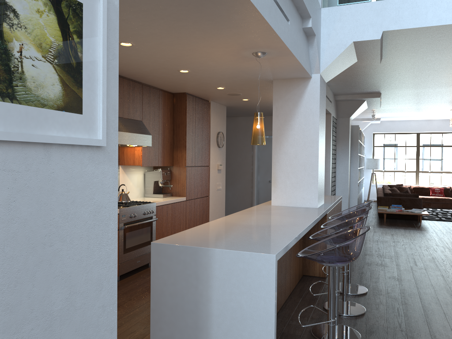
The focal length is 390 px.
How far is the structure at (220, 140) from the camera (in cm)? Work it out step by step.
Edges: (220, 131), (220, 147)
Physical size ≈ 30.8 cm
Size in pixels = 147 - 131 = 16 px
Depth = focal length * physical size / size in pixels = 390 * 30.8 / 16 = 750.8 cm
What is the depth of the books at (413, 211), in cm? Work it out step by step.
Edges: (403, 210), (422, 211)
Physical size ≈ 44.5 cm
Size in pixels = sqrt((422 - 403)^2 + (211 - 210)^2) = 19 px
Depth = focal length * physical size / size in pixels = 390 * 44.5 / 19 = 913.4 cm
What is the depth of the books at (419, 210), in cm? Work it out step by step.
Edges: (411, 209), (425, 210)
Physical size ≈ 35.1 cm
Size in pixels = sqrt((425 - 411)^2 + (210 - 209)^2) = 14 px
Depth = focal length * physical size / size in pixels = 390 * 35.1 / 14 = 977.8 cm
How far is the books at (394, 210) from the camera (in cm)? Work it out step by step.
Edges: (387, 210), (403, 210)
Physical size ≈ 39.1 cm
Size in pixels = 403 - 387 = 16 px
Depth = focal length * physical size / size in pixels = 390 * 39.1 / 16 = 953.1 cm
